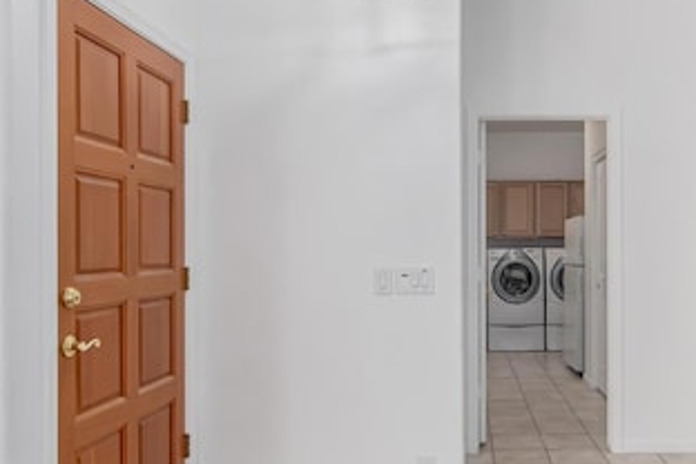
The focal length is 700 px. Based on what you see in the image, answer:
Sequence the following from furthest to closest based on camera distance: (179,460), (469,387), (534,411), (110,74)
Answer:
1. (534,411)
2. (469,387)
3. (179,460)
4. (110,74)

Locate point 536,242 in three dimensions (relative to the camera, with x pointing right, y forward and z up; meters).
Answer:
(2.16, 7.74, -0.12)

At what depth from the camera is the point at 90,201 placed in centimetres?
239

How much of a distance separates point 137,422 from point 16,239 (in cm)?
95

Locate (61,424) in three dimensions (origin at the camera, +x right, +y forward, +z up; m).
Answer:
(-0.82, 2.19, -0.57)

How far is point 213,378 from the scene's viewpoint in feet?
10.4

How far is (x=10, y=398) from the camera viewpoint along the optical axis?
1.99 meters

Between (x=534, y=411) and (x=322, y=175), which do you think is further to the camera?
(x=534, y=411)

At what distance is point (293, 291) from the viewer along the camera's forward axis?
3.13 metres

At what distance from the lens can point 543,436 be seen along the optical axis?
4.31 meters

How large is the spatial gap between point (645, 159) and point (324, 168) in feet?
6.41

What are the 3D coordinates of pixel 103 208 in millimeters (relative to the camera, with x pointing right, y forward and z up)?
(-788, 2471, 74)

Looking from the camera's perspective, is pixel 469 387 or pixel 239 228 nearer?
pixel 239 228

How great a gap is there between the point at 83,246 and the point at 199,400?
1.08 meters

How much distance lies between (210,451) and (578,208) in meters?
5.67

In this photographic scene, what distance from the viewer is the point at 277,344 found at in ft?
10.3

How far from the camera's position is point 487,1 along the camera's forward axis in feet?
13.3

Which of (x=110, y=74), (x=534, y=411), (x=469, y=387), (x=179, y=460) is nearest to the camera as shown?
(x=110, y=74)

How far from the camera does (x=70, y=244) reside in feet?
7.42

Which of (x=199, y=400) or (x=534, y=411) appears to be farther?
(x=534, y=411)

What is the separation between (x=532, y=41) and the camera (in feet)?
13.1

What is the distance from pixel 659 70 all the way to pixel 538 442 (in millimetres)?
2345

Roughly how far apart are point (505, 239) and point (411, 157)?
5.05 metres
